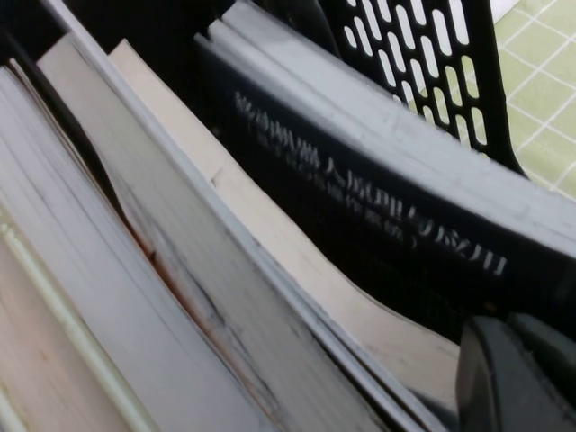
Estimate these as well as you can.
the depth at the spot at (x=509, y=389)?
approx. 88 millimeters
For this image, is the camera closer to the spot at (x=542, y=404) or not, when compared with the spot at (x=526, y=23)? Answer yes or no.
yes
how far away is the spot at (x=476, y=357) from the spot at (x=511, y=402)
approx. 15 millimeters
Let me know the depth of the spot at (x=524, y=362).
approx. 96 millimeters
